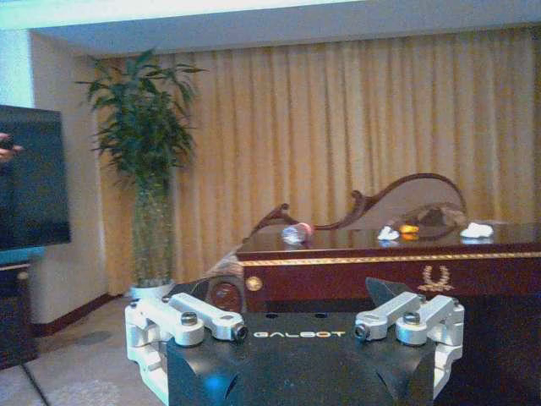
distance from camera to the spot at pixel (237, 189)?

318.1cm.

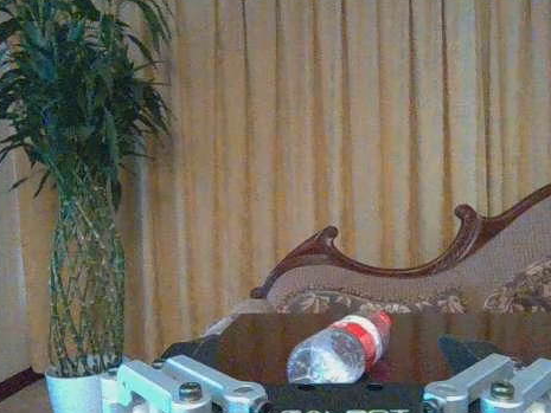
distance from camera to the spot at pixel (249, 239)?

259.1cm.

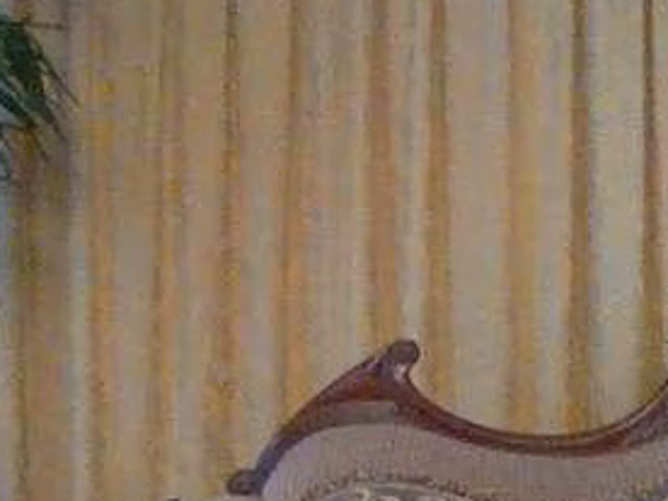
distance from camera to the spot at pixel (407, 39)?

240.4cm.

